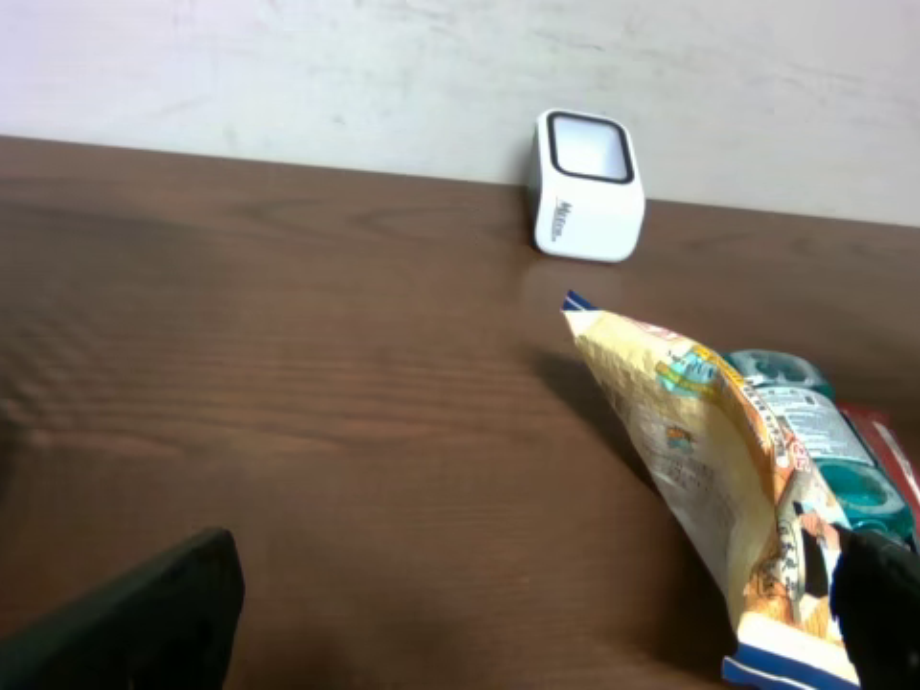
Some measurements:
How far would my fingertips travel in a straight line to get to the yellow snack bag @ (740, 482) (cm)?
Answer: 17.2 centimetres
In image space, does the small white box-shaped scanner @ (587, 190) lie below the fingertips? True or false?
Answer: false
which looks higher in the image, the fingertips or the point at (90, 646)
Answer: the fingertips
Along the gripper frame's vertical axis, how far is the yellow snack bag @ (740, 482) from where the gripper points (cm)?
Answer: down by 8.4 centimetres
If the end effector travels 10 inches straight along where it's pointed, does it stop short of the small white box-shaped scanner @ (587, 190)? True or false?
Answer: true
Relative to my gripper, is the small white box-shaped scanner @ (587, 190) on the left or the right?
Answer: right
